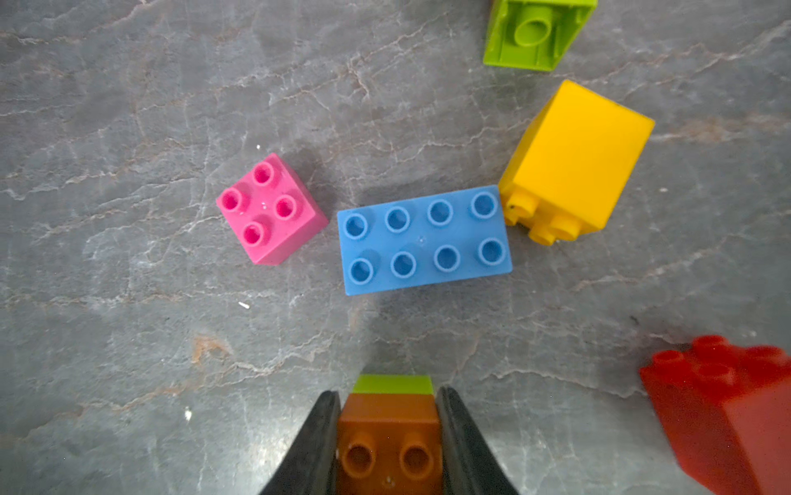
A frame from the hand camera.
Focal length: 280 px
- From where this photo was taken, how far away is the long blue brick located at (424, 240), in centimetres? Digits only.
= 10.8
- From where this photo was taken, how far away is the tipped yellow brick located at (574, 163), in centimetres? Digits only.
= 9.3
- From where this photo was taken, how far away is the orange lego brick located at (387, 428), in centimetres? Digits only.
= 8.1
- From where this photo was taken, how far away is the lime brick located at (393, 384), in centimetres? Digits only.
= 11.0
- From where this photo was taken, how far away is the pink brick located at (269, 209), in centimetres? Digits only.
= 11.4
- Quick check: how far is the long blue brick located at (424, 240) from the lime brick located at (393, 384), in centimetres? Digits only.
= 5.5
